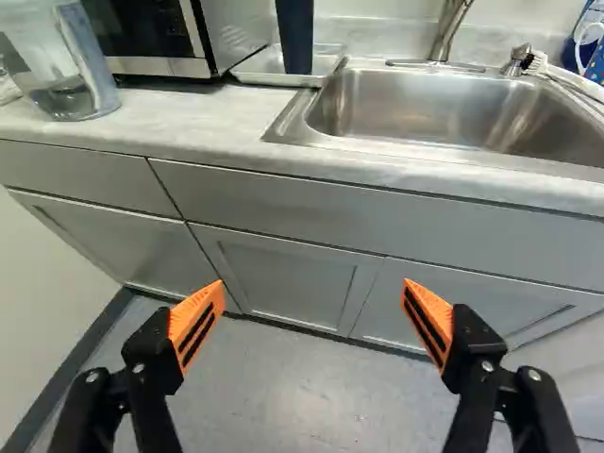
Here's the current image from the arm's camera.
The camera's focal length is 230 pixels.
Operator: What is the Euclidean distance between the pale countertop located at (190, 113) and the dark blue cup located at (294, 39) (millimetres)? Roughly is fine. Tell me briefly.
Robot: Estimated: 302 mm.
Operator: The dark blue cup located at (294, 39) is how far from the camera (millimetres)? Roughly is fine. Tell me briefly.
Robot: Approximately 509 mm.
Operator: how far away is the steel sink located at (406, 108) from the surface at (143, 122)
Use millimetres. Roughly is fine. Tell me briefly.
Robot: My estimate is 654 mm.
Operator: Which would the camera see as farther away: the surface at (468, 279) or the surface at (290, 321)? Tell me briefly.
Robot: It would be the surface at (290, 321).
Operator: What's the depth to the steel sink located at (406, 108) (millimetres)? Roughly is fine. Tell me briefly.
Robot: About 654 mm.
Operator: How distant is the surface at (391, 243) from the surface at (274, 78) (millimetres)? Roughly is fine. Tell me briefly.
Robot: roughly 436 mm
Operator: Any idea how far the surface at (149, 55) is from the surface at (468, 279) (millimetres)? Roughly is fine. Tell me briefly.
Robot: That's roughly 790 mm.
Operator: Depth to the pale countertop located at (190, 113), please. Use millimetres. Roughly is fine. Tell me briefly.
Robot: About 424 mm.
